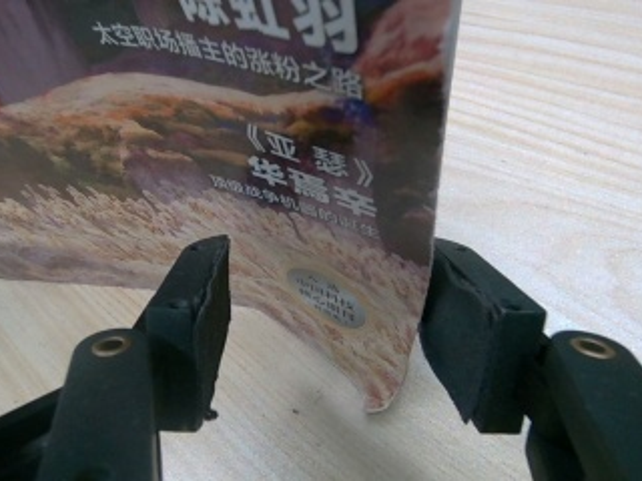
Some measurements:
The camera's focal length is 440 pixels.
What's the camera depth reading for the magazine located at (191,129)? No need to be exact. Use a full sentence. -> The magazine located at (191,129) lies at roughly 8 cm from the camera.
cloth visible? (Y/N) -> N
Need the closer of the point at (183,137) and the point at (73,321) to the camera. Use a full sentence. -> Looking at the point at (183,137) and the point at (73,321), what sits nearer the lens is the point at (183,137).
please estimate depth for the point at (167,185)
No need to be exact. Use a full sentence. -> Looking through the camera, the point at (167,185) is about 9 cm away.
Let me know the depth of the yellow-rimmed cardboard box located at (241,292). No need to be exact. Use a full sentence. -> I'd need a view that shows the yellow-rimmed cardboard box, and this one doesn't.
